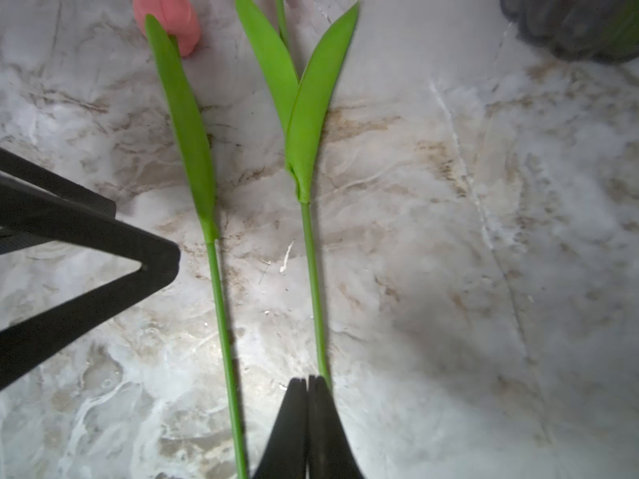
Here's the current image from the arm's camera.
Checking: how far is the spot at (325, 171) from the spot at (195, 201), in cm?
8 cm.
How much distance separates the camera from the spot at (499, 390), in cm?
13 cm.
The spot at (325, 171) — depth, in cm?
15 cm.
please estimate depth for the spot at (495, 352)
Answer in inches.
5 in.
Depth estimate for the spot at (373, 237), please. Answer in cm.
15 cm.
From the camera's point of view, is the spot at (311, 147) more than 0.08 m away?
Yep.
